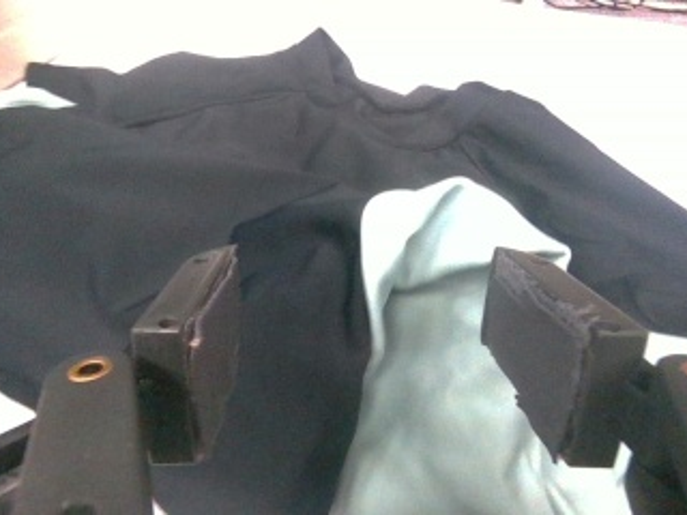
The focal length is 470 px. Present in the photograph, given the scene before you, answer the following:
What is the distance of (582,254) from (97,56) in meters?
0.37

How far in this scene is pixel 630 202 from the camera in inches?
9.03

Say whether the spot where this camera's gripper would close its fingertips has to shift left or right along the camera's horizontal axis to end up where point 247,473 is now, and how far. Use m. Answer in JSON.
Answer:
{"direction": "left", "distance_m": 0.037}

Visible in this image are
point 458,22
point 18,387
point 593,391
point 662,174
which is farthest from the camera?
point 458,22

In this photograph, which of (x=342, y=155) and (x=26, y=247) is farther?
(x=342, y=155)

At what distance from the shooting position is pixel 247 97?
0.30m

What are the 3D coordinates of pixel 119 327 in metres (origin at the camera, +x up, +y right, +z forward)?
(-0.029, -0.094, 0.189)

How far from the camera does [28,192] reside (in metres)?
0.20

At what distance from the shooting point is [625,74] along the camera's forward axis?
31.2 centimetres

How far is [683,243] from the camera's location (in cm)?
21.6

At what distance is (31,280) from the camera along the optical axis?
0.645ft

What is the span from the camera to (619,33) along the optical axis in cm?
37.5

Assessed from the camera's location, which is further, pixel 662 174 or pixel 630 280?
pixel 662 174

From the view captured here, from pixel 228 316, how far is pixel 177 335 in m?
0.02

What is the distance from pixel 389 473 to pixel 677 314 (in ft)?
0.42

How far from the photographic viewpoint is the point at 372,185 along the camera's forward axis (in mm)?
247

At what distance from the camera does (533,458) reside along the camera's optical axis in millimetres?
167

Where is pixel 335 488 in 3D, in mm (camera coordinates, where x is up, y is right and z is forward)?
(-84, -3, 169)

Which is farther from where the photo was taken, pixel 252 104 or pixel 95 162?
pixel 252 104

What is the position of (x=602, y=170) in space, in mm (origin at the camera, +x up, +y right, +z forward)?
(43, 127, 237)

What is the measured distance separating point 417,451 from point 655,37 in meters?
0.37

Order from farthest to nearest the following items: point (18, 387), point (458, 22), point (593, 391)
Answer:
point (458, 22) → point (18, 387) → point (593, 391)

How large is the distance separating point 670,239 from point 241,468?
0.21m

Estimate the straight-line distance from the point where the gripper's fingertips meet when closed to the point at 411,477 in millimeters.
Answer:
92

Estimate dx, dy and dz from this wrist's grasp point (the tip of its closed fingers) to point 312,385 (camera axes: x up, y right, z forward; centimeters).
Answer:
(-4.1, -1.4, 6.6)

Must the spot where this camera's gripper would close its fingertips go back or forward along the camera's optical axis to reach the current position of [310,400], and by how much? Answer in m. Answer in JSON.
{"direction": "forward", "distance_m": 0.064}
